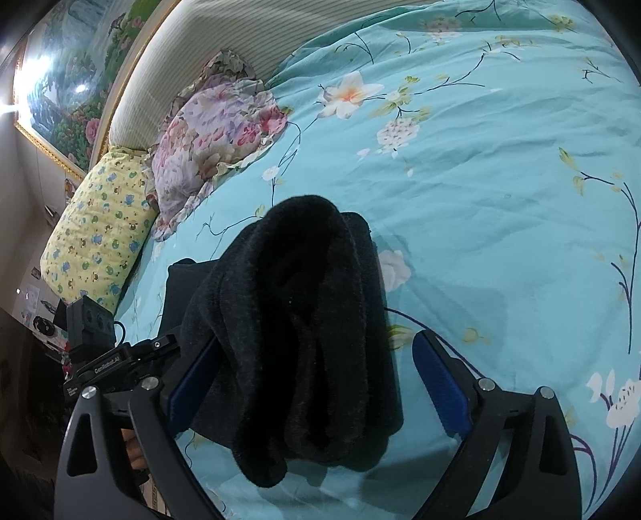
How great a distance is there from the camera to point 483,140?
130mm

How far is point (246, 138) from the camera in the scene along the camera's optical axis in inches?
15.59

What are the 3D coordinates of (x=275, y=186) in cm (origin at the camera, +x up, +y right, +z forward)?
(9.9, -5.5, 30.0)

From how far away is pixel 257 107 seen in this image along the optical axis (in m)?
0.395

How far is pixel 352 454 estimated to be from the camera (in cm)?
9.8

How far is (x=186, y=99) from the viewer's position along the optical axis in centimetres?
40.8

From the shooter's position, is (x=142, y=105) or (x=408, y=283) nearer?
(x=408, y=283)

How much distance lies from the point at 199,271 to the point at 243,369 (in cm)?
15.0

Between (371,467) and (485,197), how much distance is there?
0.159 metres

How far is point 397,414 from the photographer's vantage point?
9.6 cm

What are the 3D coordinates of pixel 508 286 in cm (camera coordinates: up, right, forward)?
(-1.1, 9.0, 9.1)

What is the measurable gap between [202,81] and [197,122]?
103 millimetres

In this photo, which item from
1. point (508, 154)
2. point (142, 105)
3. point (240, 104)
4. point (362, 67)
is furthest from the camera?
point (142, 105)

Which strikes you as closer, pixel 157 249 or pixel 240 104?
pixel 240 104

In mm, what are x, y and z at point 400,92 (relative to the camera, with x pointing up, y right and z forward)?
(198, 94, 223)

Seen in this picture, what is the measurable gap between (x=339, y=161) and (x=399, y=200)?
0.334 ft

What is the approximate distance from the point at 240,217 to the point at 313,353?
268 millimetres

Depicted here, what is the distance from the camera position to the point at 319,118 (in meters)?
0.317

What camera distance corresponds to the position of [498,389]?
61 mm

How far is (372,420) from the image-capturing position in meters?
0.099

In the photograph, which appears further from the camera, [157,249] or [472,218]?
[157,249]

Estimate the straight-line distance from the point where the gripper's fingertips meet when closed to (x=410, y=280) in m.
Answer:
0.057

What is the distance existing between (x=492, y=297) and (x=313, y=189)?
7.75 inches

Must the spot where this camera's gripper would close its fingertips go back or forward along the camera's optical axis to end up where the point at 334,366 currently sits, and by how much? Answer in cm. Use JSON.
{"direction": "back", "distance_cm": 3.8}

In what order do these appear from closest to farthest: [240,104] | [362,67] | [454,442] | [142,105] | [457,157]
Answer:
[454,442] → [457,157] → [362,67] → [240,104] → [142,105]

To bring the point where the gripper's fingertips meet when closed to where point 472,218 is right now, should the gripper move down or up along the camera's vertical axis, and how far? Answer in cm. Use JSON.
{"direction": "up", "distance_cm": 6.2}

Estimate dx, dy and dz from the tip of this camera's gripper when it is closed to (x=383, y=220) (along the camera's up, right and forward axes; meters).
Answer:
(0.067, 0.043, 0.037)
